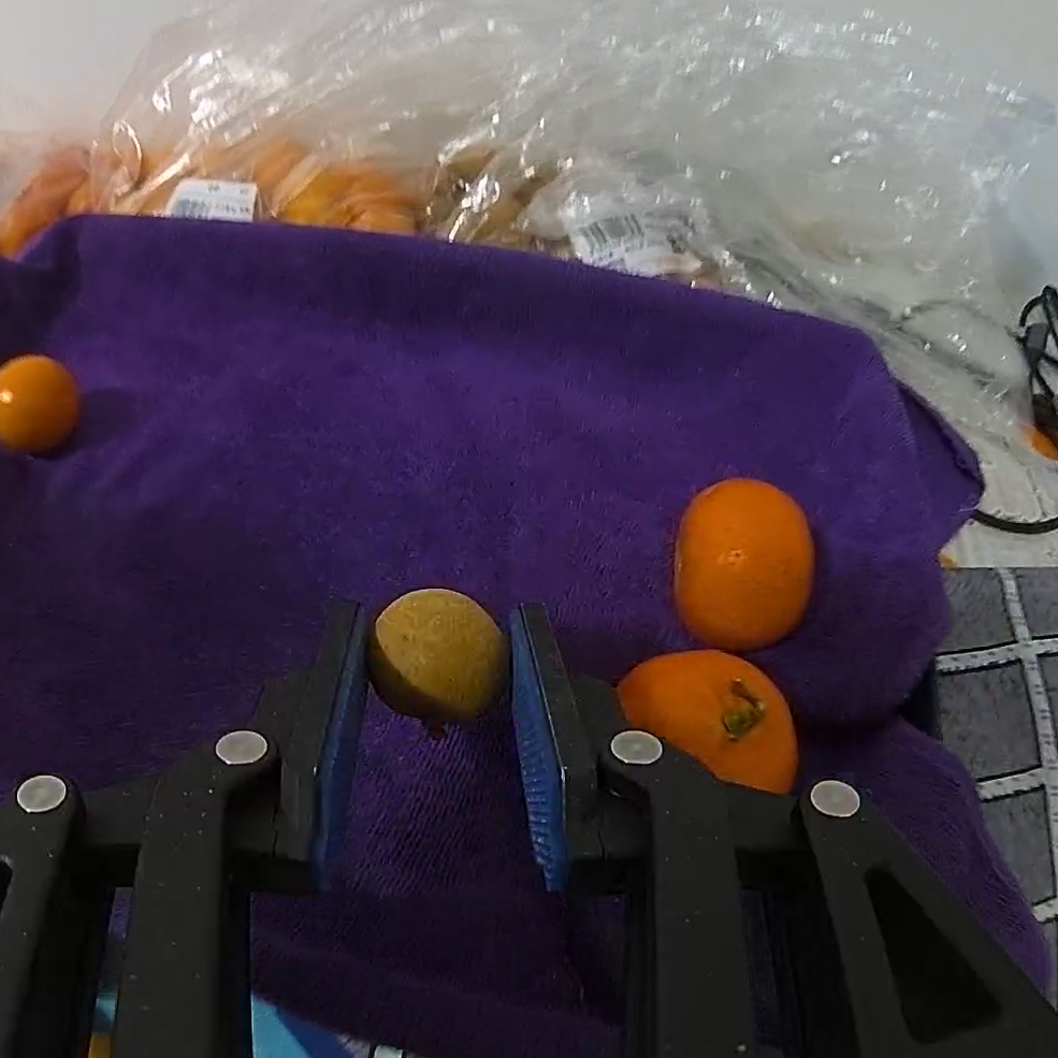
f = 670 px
Vertical direction in the photo, the purple towel at pixel column 315, row 414 to the dull yellow-brown round fruit at pixel column 434, row 661: down.
the purple towel at pixel column 315, row 414 is the destination; in depth from the camera, the dull yellow-brown round fruit at pixel column 434, row 661 goes farther
